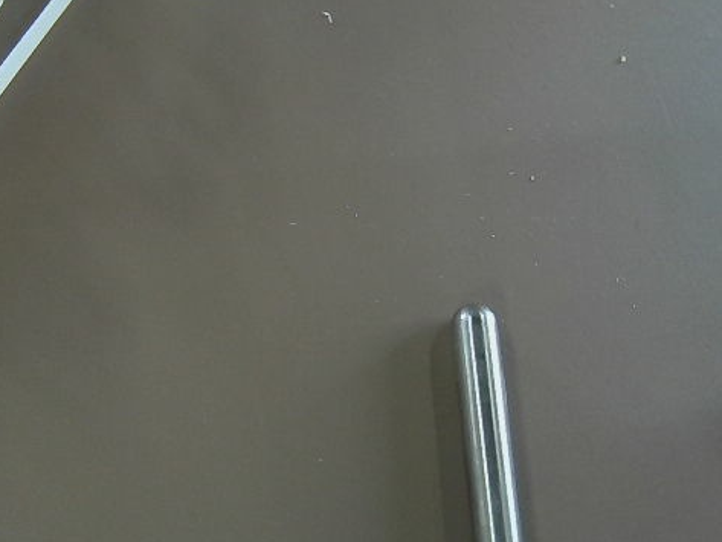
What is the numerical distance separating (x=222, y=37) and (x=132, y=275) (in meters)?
0.141

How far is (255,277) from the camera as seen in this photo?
0.371m

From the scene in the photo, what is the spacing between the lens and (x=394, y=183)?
0.392 m

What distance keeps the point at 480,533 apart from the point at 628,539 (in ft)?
0.272

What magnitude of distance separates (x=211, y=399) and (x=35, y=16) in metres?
0.226

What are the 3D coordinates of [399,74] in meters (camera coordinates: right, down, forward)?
(0.022, -0.112, 0.404)

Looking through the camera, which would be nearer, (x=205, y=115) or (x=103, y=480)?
(x=103, y=480)

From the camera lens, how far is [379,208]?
0.388m

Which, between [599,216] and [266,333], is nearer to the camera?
[266,333]

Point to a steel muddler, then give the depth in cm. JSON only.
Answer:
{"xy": [496, 464], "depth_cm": 36.2}

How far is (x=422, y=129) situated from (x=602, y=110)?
0.358 feet

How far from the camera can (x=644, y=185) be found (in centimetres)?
41.6

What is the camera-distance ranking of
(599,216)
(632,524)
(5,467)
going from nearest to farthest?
(5,467) < (632,524) < (599,216)

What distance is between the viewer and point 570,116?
1.364ft

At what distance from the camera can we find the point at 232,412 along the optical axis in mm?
358

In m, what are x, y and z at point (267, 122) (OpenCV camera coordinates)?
(-0.051, -0.081, 0.387)

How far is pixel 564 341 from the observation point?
1.285 feet

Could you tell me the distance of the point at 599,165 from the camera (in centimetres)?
41.3
